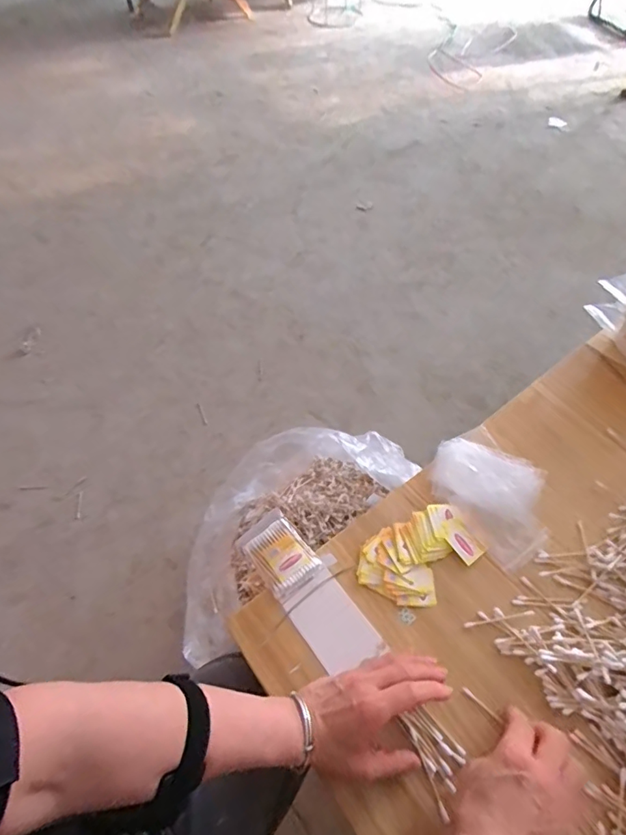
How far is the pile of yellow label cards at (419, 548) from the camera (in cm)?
51.1
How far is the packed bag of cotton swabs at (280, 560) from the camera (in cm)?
52.6
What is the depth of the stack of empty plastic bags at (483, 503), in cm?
55.2
